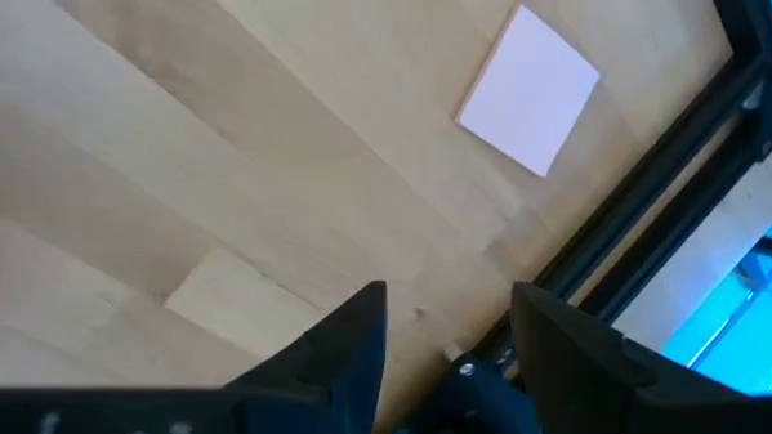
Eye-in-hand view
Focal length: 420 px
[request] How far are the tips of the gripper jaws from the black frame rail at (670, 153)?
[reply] roughly 27.1 cm
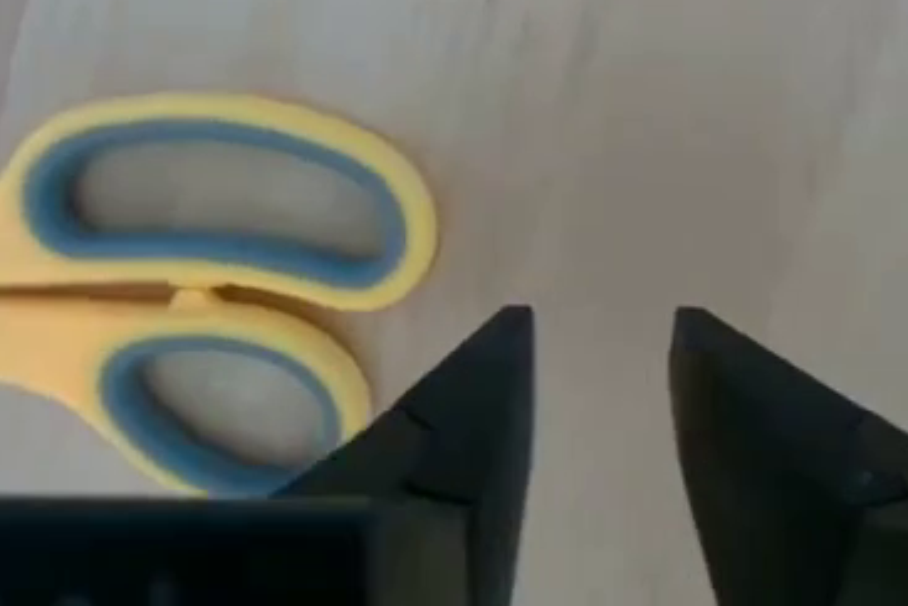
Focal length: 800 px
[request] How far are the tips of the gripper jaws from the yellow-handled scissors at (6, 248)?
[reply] roughly 10.6 cm
